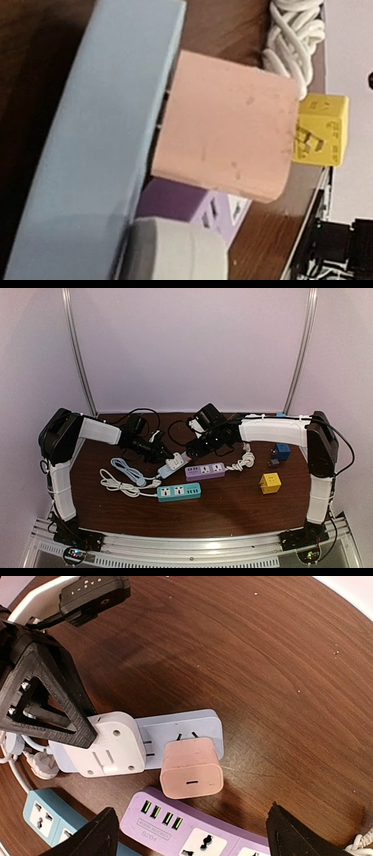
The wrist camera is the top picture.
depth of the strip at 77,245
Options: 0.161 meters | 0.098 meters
0.098 meters
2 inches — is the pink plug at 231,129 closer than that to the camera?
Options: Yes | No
No
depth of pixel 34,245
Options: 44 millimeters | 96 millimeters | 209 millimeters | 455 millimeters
96 millimeters
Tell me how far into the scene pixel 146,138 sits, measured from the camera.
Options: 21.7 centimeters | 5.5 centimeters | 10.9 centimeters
10.9 centimeters
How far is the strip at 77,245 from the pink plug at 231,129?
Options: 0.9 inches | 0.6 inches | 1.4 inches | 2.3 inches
2.3 inches
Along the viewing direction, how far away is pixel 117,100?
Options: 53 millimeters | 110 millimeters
110 millimeters
